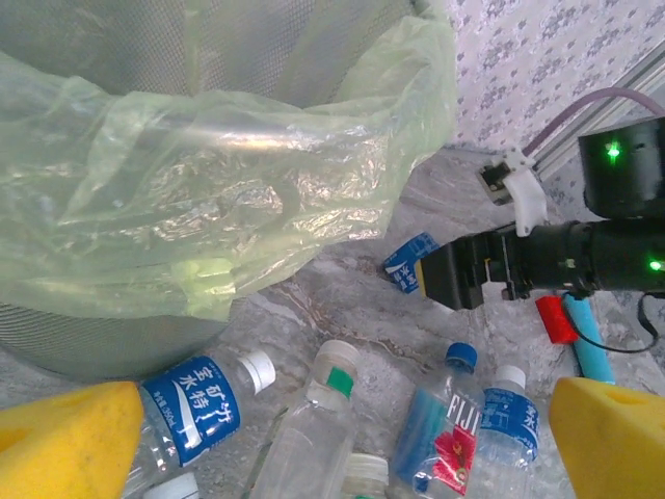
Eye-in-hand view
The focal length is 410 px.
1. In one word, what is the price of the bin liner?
Unknown
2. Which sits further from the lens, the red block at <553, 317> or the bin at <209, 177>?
red block
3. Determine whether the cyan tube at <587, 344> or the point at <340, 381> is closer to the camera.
point at <340, 381>
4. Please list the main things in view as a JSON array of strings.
["mesh bin", "translucent green bin liner", "plastic bottles", "black robotic arm", "yellow gripper fingers", "red block", "cyan tube", "blue-labelled object", "patterned wall", "marbled surface"]
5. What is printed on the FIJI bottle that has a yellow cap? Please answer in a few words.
The FIJI bottle's cap is blue.
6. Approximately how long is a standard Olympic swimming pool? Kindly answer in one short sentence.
A standard Olympic swimming pool is 50 metres long.
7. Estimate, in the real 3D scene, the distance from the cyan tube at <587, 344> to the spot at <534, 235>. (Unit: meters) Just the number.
0.293
